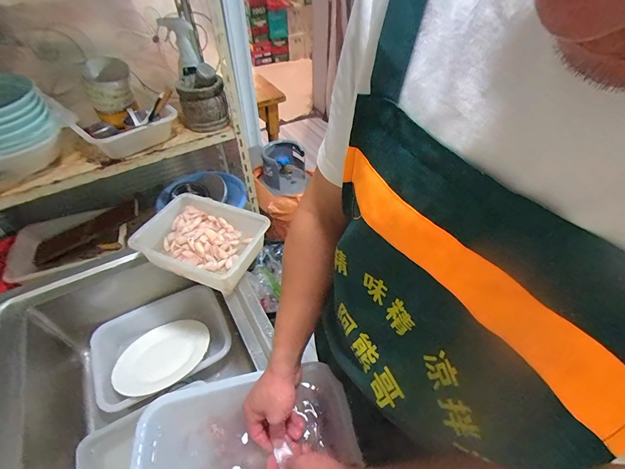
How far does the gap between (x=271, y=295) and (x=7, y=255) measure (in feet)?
2.721

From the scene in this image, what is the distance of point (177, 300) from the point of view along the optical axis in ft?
3.100

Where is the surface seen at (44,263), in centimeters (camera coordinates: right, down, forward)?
(-83.2, 8.9, 100.1)

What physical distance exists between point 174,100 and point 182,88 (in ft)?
0.534

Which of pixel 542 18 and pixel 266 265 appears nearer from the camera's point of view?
pixel 542 18

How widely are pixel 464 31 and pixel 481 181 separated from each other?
9.2 cm

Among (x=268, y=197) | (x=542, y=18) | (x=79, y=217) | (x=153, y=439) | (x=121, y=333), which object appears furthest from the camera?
(x=268, y=197)

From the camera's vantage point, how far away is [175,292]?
94.1 cm

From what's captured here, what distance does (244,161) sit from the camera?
1.105m

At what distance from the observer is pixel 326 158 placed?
0.379m

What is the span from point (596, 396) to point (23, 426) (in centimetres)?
103.4

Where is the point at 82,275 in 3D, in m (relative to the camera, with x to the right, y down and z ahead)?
(-0.557, 0.099, 0.780)

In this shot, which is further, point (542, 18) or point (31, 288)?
point (31, 288)

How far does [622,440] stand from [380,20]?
303 mm

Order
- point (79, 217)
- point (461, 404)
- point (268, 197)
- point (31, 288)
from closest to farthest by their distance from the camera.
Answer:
point (461, 404) < point (31, 288) < point (79, 217) < point (268, 197)

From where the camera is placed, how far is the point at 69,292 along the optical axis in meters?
0.766

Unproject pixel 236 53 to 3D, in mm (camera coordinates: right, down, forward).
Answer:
(-269, -644, 1146)

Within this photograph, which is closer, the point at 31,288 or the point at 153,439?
the point at 153,439

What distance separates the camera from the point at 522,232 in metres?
0.194

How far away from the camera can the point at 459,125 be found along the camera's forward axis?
0.679ft

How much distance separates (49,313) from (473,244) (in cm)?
92.5

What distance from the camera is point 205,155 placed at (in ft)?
4.292

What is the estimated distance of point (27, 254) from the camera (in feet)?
3.232
